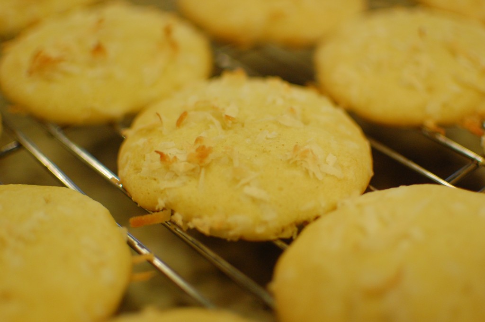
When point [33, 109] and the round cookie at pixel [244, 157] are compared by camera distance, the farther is point [33, 109].
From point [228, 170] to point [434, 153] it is 3 inches.
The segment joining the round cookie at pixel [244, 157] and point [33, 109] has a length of 3 inches.
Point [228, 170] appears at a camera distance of 6 inches.
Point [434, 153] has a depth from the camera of 8 inches.
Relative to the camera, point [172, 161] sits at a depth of 6 inches.
